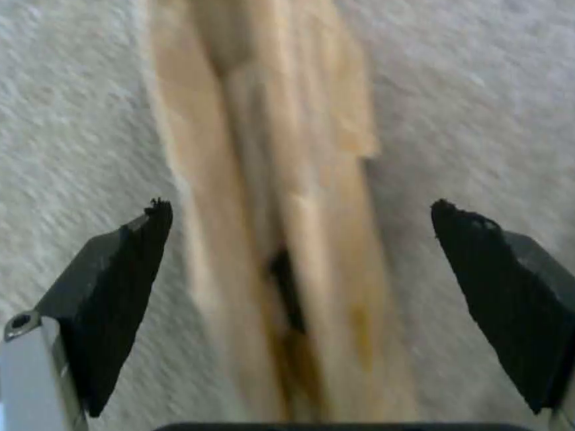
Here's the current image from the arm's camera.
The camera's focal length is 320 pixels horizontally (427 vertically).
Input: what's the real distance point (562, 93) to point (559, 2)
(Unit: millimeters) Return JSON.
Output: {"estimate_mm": 28}
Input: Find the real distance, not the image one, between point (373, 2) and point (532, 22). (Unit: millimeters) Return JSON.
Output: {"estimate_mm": 65}
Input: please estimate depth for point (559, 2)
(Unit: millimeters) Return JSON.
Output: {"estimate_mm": 135}
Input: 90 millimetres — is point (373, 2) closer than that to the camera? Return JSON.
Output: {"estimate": false}
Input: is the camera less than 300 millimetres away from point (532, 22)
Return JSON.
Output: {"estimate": true}
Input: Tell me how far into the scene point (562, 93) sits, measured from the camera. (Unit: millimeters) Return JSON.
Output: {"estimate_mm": 135}
